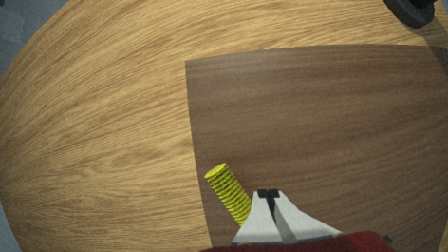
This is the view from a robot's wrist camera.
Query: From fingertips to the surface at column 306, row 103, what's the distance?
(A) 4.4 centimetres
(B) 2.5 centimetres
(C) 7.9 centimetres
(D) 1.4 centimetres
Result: (C)
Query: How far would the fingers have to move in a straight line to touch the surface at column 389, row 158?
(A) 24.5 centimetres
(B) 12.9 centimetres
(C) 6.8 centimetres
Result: (B)
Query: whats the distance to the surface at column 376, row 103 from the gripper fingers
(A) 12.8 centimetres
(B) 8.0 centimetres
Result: (A)
